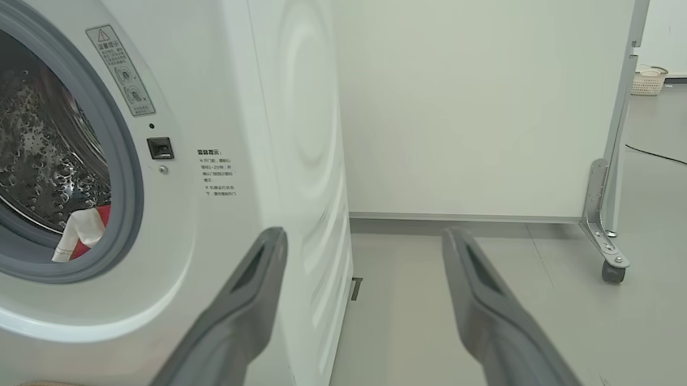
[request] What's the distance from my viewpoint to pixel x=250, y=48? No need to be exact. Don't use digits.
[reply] thirteen inches
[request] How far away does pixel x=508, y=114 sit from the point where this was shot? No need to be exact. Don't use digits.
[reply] thirty-four inches
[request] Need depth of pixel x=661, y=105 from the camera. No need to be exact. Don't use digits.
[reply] eighty inches
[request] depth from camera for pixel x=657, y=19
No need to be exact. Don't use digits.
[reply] ninety-two inches
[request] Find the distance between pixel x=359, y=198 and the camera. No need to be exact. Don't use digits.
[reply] forty inches
